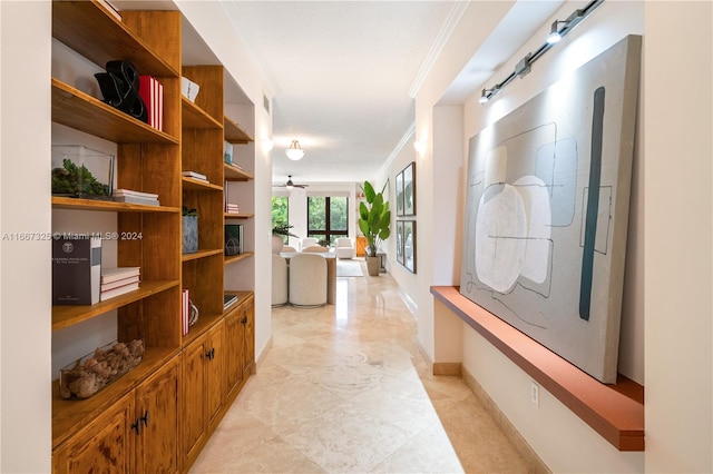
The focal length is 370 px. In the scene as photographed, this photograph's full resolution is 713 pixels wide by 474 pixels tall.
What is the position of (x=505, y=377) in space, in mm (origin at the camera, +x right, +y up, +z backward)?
(958, -908, -2369)

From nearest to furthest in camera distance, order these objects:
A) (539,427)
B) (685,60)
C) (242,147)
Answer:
(685,60), (539,427), (242,147)

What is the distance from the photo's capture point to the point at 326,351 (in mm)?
3846

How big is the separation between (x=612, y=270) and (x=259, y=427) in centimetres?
219

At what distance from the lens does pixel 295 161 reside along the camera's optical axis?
8.45m

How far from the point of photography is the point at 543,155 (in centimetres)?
183

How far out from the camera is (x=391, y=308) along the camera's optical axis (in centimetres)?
567

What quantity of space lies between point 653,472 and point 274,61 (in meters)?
3.40

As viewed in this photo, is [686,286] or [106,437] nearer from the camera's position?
[686,286]

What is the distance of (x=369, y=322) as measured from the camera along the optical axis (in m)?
4.95

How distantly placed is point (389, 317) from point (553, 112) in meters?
3.86

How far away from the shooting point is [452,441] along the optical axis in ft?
7.32

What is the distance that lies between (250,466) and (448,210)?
2336mm

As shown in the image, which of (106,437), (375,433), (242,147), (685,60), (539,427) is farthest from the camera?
(242,147)

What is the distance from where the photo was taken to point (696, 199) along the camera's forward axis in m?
0.88

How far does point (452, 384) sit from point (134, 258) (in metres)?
2.52

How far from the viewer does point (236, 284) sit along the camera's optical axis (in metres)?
3.14

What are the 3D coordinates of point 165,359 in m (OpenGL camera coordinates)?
(-0.90, -0.58, -1.72)

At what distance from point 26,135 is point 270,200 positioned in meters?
2.89

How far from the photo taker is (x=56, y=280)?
1.33m

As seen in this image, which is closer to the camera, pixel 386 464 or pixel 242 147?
pixel 386 464

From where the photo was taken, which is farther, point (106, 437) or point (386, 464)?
point (386, 464)

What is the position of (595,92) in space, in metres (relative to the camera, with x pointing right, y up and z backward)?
(0.95, 0.57, -1.47)
